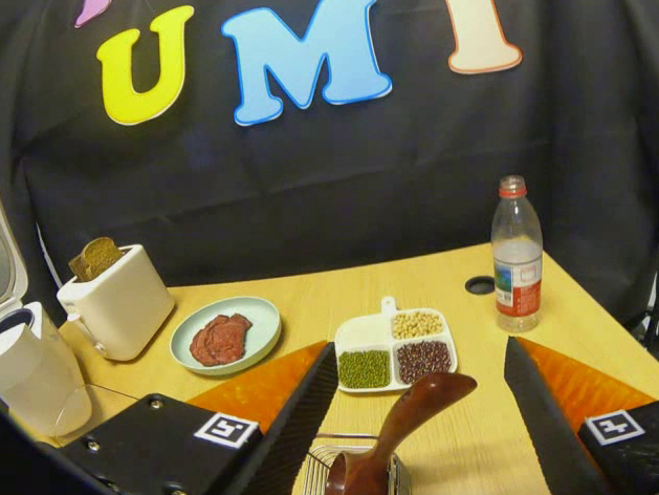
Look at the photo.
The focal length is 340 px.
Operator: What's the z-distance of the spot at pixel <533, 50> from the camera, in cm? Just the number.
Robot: 50.1
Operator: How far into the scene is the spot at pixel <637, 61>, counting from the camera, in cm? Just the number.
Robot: 35.6
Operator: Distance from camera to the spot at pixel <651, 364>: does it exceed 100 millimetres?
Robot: yep
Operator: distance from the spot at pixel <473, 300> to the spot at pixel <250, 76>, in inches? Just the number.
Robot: 26.9
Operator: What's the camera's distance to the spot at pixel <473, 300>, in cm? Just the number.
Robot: 47.1
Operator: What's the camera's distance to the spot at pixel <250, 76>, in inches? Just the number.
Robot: 25.6
